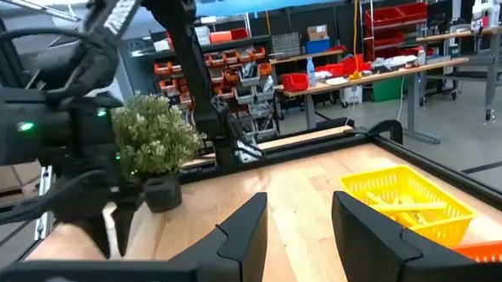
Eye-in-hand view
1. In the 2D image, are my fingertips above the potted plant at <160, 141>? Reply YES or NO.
NO.
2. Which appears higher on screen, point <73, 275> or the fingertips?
In the shot, the fingertips appear higher than point <73, 275>.
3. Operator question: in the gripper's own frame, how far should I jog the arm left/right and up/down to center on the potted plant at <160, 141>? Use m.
To center the potted plant at <160, 141> on the tool axis, the gripper moves 0.203 m left and 0.086 m down.
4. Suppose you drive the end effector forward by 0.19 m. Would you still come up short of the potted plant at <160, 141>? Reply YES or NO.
YES
